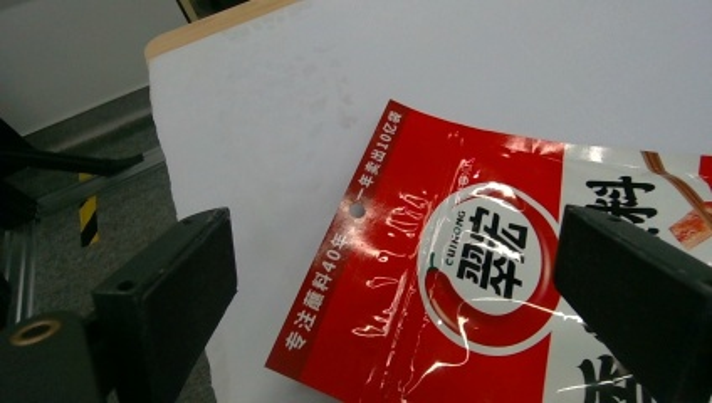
In this image, the depth of the red seasoning sachet at x=494, y=271 is roughly 0.162 m.
The range from the camera to pixel x=128, y=125 is 1.312 m.
The depth of pixel x=459, y=346 is 0.146 m.
